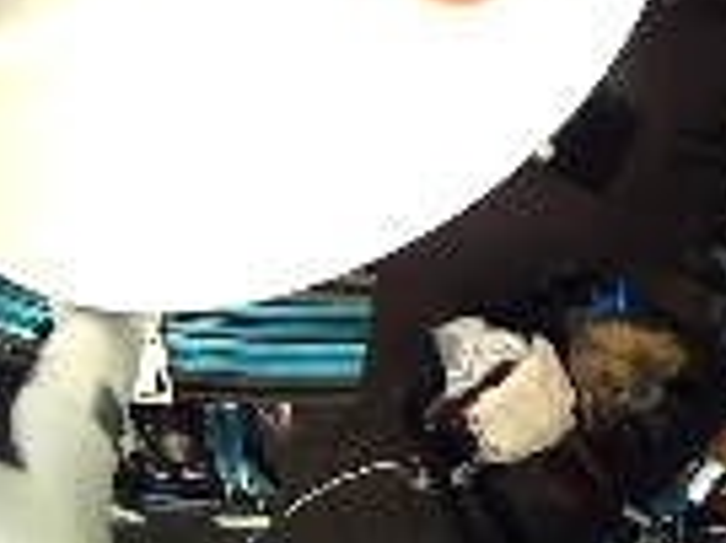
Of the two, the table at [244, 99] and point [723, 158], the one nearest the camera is the table at [244, 99].
